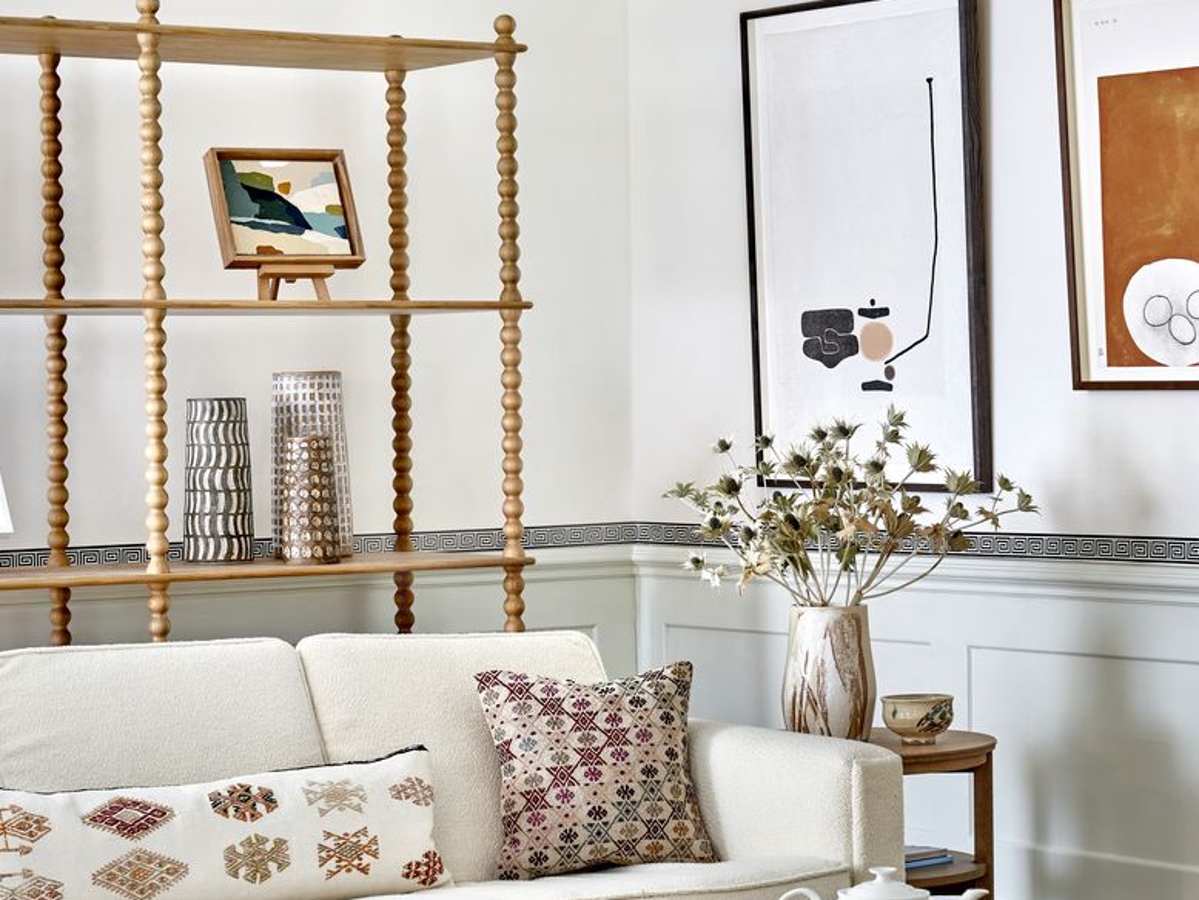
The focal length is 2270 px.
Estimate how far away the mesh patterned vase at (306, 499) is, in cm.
483.6
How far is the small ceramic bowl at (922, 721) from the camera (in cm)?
449.6
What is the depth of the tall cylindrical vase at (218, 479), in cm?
484.4
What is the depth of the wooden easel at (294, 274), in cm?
485.9
